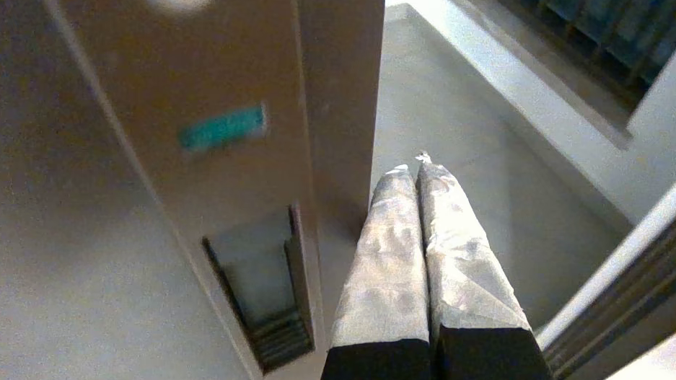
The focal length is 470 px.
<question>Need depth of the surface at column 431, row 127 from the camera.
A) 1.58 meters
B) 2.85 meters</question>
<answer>A)</answer>
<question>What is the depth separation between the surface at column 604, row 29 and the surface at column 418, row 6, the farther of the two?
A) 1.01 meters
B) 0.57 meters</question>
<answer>B)</answer>
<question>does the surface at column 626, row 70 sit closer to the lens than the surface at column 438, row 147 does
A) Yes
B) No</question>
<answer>A)</answer>
